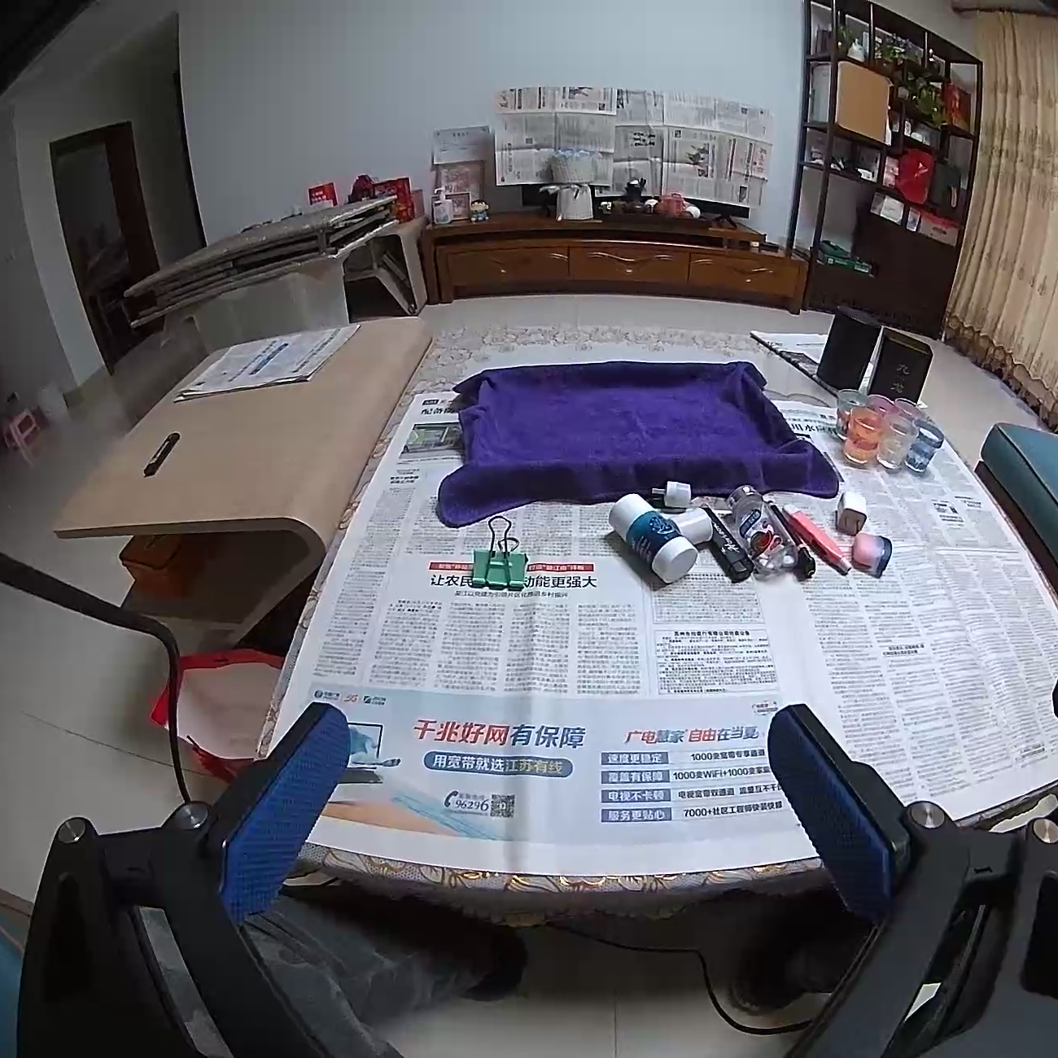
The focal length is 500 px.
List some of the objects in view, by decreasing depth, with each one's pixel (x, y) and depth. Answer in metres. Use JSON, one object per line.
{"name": "wooden tv cabinet", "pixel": [525, 251], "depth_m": 1.892}
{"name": "red paper bag", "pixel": [404, 205], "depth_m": 1.786}
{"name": "red paper bag", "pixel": [225, 697], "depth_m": 0.561}
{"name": "black speaker", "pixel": [853, 334], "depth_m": 0.549}
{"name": "black speaker", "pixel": [903, 363], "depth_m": 0.538}
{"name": "purple towel", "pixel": [600, 432], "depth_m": 0.514}
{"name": "glass cup", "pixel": [900, 430], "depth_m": 0.480}
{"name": "glass cup", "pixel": [861, 444], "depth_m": 0.480}
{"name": "glass cup", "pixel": [929, 438], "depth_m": 0.456}
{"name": "pink pen", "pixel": [826, 548], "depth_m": 0.392}
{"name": "green binder clip", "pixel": [503, 566], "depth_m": 0.389}
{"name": "black marker", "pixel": [728, 553], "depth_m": 0.388}
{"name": "clear plastic bottle", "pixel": [771, 549], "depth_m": 0.378}

